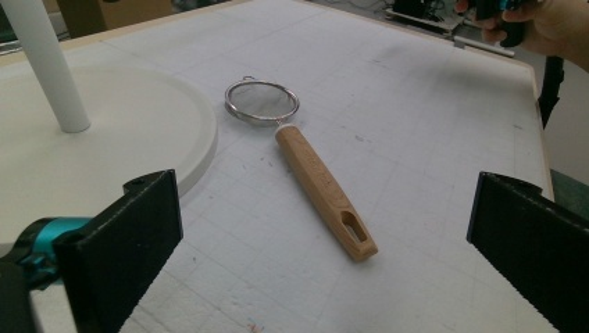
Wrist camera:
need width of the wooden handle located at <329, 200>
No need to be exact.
About 0.02 m.

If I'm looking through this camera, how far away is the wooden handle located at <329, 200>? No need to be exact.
About 0.20 m.

